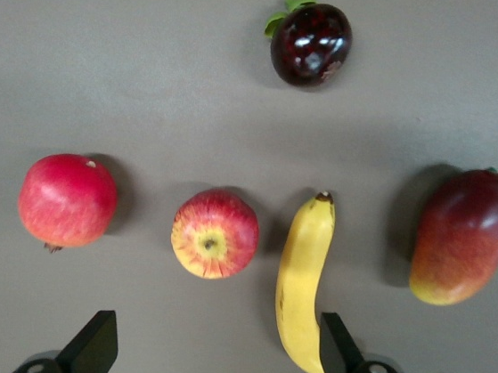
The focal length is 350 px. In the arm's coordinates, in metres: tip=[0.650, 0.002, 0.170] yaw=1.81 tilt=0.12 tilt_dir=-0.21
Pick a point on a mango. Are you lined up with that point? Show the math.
Mango: at (462, 236)
Going straight down, the gripper lands at: (234, 252)
Gap right in the image ≈ 0.177 m
Gap up in the image ≈ 0.011 m
Image right, in the arm's axes = (cos(yaw), sin(yaw)) = (cos(1.81), sin(1.81)) = (-0.237, 0.972)
Image up, in the arm's axes = (-sin(yaw), cos(yaw)) = (-0.972, -0.237)
Move = gap right × image right + gap up × image up = 0.177 × (-0.237, 0.972) + 0.011 × (-0.972, -0.237) = (-0.053, 0.169) m
Goal = tip + move = (0.650, 0.002) + (-0.053, 0.169) = (0.597, 0.171) m
Distance to move = √((-0.053)² + 0.169²) = 0.177 m
Lined up (within 0.02 m)? 0.177 ≥ 0.02, so no
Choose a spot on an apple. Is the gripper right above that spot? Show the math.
Apple: at (215, 233)
Going straight down, the gripper lands at: (234, 252)
Gap right in the image ≈ -0.015 m
Gap up in the image ≈ 0.015 m
Image right, in the arm's axes = (cos(yaw), sin(yaw)) = (cos(1.81), sin(1.81)) = (-0.237, 0.972)
Image up, in the arm's axes = (-sin(yaw), cos(yaw)) = (-0.972, -0.237)
Move = gap right × image right + gap up × image up = -0.015 × (-0.237, 0.972) + 0.015 × (-0.972, -0.237) = (-0.011, -0.018) m
Goal = tip + move = (0.650, 0.002) + (-0.011, -0.018) = (0.639, -0.016) m
Distance to move = √((-0.011)² + (-0.018)²) = 0.021 m
Lined up (within 0.02 m)? 0.021 ≥ 0.02, so no
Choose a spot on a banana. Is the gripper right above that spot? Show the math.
Banana: at (304, 284)
Going straight down, the gripper lands at: (234, 252)
Gap right in the image ≈ 0.059 m
Gap up in the image ≈ -0.039 m
Image right, in the arm's axes = (cos(yaw), sin(yaw)) = (cos(1.81), sin(1.81)) = (-0.237, 0.972)
Image up, in the arm's axes = (-sin(yaw), cos(yaw)) = (-0.972, -0.237)
Move = gap right × image right + gap up × image up = 0.059 × (-0.237, 0.972) + (-0.039) × (-0.972, -0.237) = (0.024, 0.067) m
Goal = tip + move = (0.650, 0.002) + (0.024, 0.067) = (0.674, 0.069) m
Distance to move = √(0.024² + 0.067²) = 0.071 m
Lined up (within 0.02 m)? 0.071 ≥ 0.02, so no
